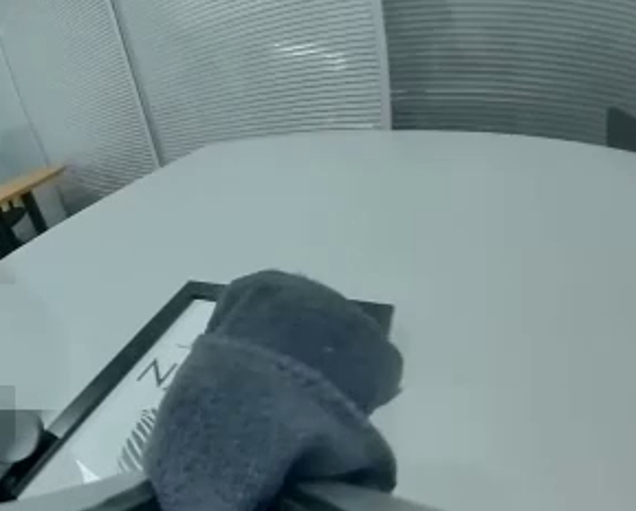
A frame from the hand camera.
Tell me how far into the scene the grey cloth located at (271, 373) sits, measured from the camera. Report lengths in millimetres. 83 millimetres
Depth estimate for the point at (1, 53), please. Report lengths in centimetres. 141.9 centimetres
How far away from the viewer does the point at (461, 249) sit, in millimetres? 286 millimetres
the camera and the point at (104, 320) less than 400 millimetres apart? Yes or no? yes
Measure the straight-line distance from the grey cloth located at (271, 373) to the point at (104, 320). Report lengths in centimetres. 21.4 centimetres
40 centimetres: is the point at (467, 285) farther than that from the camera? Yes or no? no
